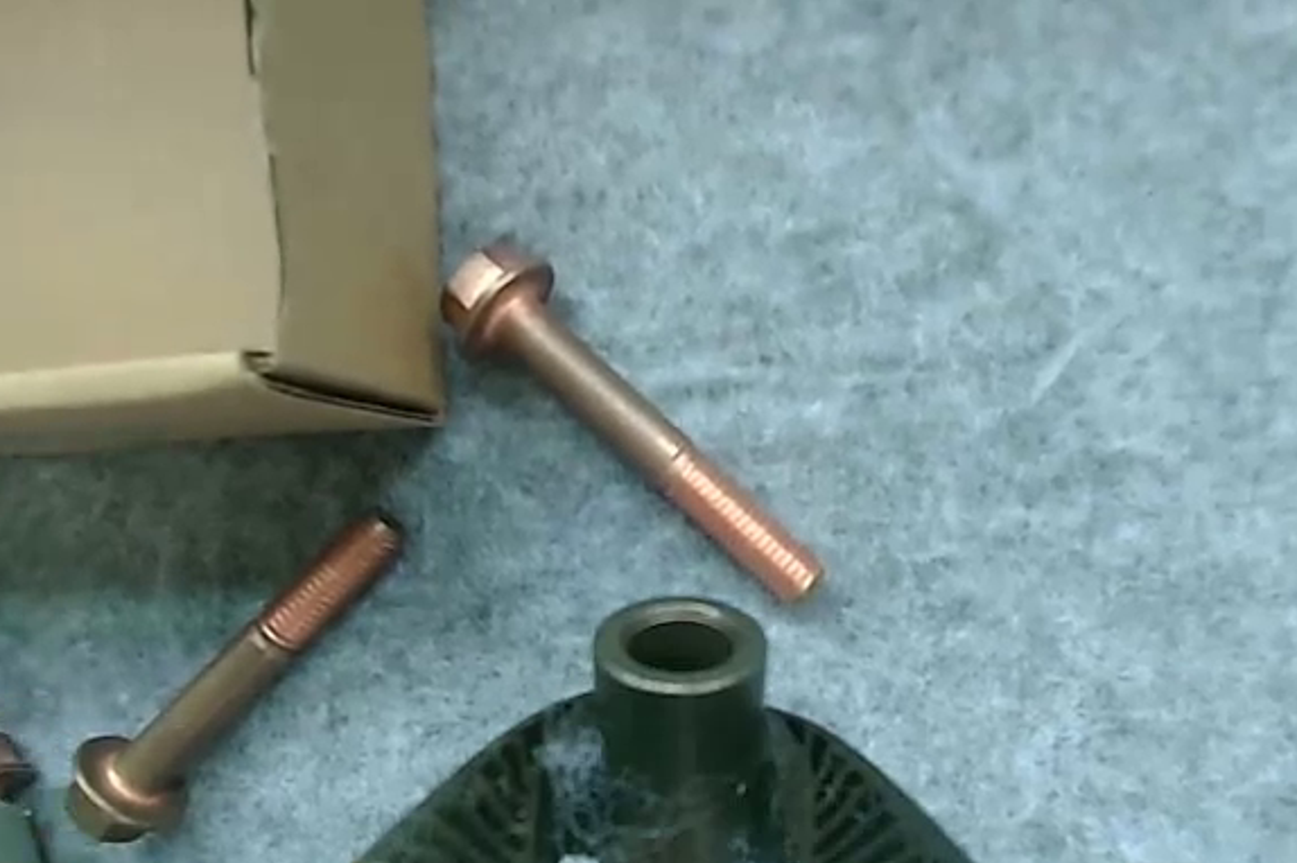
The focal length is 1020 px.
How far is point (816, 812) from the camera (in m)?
0.103
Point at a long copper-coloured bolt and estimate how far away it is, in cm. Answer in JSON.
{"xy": [495, 292], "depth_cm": 15.8}
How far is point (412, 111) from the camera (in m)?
0.165
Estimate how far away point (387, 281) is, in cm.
15.5
